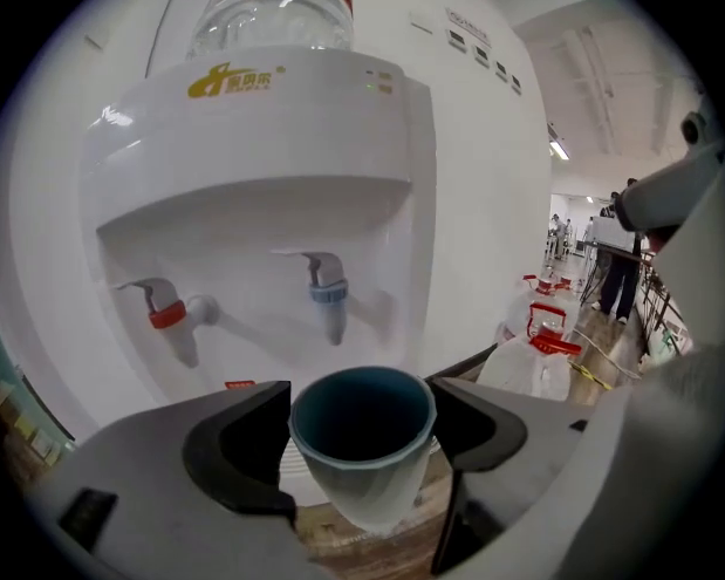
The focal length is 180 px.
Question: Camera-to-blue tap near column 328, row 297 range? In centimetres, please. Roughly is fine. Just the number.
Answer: 10

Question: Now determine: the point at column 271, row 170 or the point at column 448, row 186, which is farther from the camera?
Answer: point at column 448, row 186

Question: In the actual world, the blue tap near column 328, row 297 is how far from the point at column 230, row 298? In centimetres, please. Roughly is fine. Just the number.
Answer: 10

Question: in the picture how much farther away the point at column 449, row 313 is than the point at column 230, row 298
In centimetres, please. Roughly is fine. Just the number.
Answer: 48

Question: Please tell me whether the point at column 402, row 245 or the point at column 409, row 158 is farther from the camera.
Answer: point at column 402, row 245

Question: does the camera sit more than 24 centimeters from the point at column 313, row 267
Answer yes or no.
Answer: No.

